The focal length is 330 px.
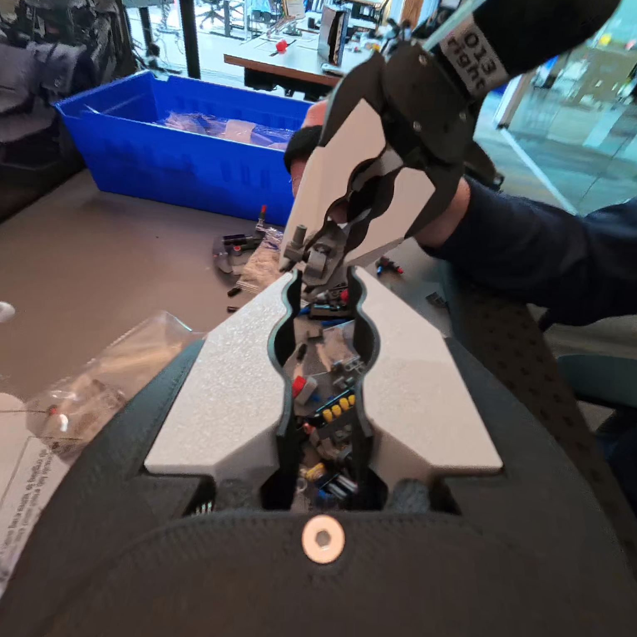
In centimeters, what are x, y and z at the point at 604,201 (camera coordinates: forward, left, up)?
(255.6, -225.6, 92.8)

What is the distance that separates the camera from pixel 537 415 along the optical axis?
0.888ft

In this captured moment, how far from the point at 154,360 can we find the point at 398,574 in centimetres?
23.5

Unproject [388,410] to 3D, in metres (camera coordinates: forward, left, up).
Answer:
(0.074, -0.015, -0.020)

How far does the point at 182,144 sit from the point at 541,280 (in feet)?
1.378

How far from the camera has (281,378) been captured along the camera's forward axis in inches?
3.22

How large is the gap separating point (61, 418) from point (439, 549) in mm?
242

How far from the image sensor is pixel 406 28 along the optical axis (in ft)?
7.754

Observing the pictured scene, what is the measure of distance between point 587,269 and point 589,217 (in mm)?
66

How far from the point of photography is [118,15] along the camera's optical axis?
47.7cm

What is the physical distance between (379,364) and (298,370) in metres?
0.215

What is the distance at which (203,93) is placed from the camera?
0.515 m

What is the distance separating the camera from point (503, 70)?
0.561 ft

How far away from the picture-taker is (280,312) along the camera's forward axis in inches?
4.11

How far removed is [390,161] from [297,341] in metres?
0.177

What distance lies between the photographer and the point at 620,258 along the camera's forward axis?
333mm

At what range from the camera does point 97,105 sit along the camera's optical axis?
418 millimetres

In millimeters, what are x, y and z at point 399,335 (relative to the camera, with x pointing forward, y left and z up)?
(95, -23, -5)
